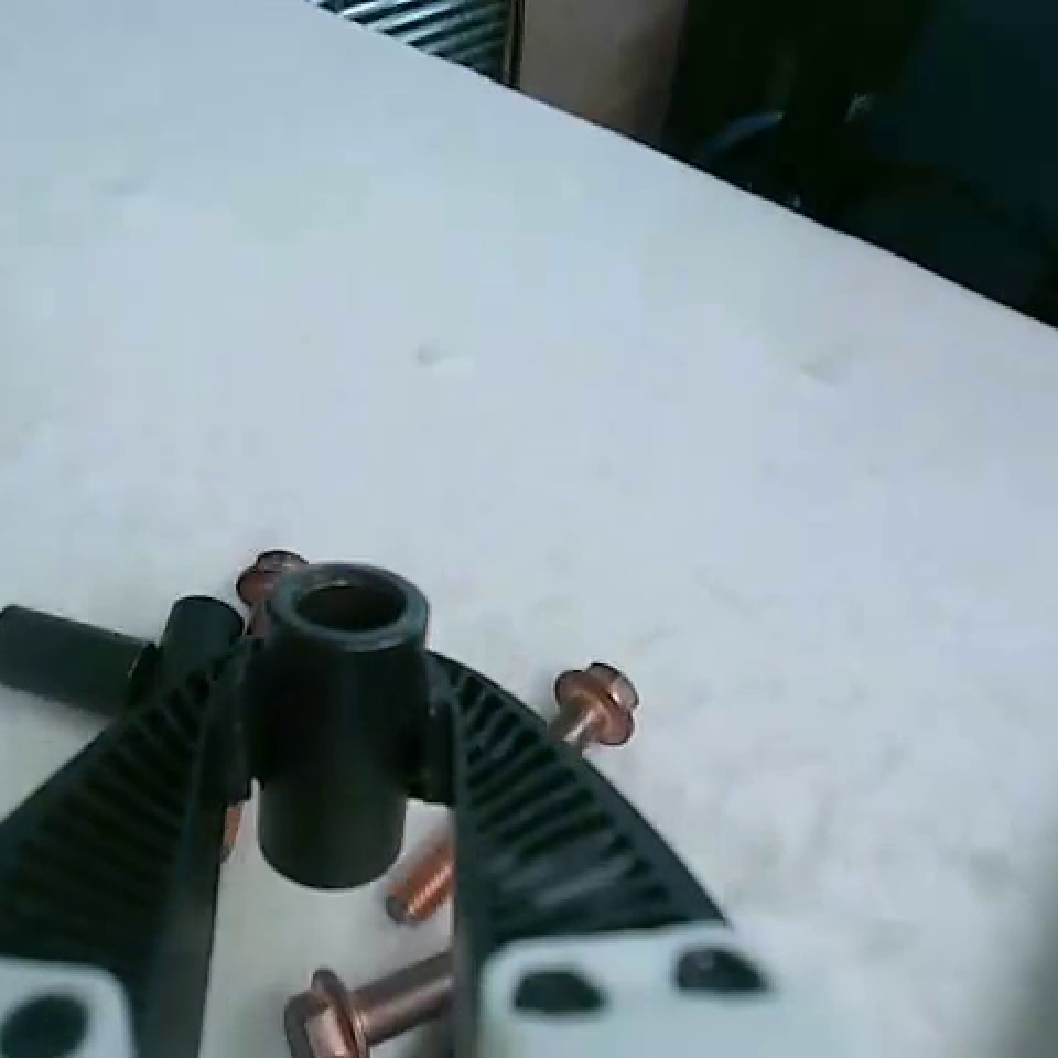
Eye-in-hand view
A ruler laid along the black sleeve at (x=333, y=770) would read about 44 mm.
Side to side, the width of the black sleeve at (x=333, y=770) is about 24 mm.
